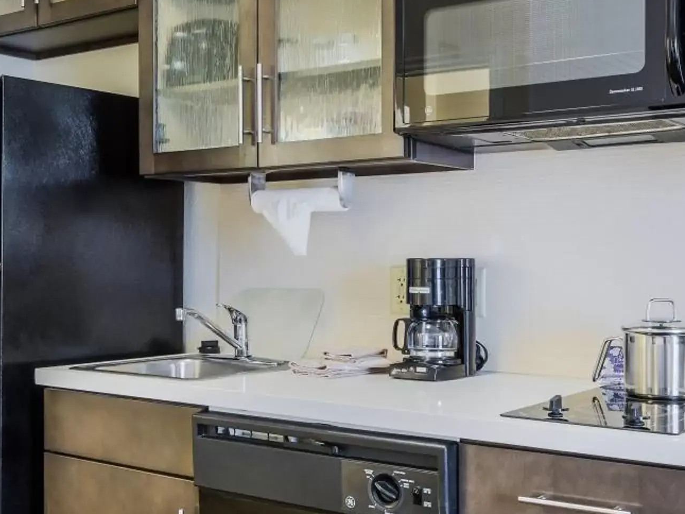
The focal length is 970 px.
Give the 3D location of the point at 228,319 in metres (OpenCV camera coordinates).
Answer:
(-0.34, 0.19, 3.02)

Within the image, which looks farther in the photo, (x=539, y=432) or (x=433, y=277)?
(x=433, y=277)

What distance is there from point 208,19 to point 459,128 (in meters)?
0.90

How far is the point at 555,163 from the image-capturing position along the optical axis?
2.32m

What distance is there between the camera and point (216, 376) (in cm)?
268

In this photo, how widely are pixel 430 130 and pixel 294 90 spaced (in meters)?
0.46

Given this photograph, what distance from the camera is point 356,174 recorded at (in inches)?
105

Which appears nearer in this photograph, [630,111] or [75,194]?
[630,111]

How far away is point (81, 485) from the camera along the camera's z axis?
2.46 metres

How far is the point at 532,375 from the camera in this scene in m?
2.34

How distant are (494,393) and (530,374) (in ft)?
1.15

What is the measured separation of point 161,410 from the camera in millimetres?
2269

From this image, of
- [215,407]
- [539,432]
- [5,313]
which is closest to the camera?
[539,432]

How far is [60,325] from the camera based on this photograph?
2.68 m

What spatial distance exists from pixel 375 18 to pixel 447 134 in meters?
0.33

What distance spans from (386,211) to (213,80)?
0.57m

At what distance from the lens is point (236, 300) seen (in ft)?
9.79

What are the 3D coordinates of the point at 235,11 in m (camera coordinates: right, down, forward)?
(-0.27, -0.63, 2.58)

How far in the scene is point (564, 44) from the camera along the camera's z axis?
1.92 meters

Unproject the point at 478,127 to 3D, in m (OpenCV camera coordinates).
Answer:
(0.29, -0.27, 2.06)

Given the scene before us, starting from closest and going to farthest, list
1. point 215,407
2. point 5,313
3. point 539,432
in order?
point 539,432, point 215,407, point 5,313

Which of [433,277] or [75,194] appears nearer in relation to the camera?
[433,277]

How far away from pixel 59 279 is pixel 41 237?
0.40 feet
